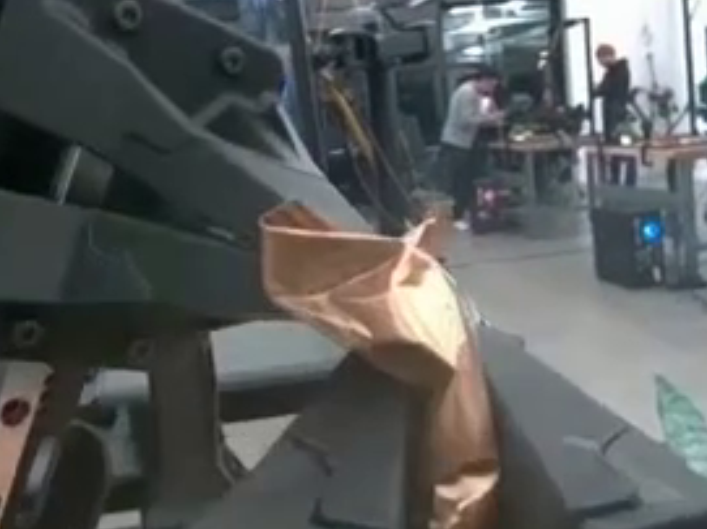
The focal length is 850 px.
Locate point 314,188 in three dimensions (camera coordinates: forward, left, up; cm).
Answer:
(13.4, 0.6, 1.2)

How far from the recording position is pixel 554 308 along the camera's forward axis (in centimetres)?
497.5

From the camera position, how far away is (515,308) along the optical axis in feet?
16.509

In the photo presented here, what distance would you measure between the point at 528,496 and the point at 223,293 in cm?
7.1

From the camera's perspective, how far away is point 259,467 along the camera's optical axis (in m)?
0.068

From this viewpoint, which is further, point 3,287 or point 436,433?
point 3,287

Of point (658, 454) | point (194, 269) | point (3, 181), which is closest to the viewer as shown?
point (658, 454)

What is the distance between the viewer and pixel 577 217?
6.065 m

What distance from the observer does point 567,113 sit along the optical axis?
5513mm

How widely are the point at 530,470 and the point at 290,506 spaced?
2.1 cm

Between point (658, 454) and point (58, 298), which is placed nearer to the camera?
point (658, 454)

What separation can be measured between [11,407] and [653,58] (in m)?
5.757

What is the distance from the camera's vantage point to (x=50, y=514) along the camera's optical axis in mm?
188

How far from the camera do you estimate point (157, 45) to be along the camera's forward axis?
149 millimetres

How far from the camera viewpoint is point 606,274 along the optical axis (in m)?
5.425

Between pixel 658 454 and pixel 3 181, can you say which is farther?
pixel 3 181

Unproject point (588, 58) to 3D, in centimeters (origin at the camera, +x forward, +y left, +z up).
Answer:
(541.2, -151.5, 133.7)

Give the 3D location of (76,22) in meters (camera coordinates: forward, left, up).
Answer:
(0.139, 0.047, 0.041)

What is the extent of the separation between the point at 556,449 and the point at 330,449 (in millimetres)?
19

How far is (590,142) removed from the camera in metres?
5.381

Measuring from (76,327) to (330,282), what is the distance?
0.239ft

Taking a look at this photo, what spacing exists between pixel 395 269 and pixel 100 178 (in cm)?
8.7

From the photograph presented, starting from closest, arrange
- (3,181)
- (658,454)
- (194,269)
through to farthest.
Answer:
(658,454)
(194,269)
(3,181)
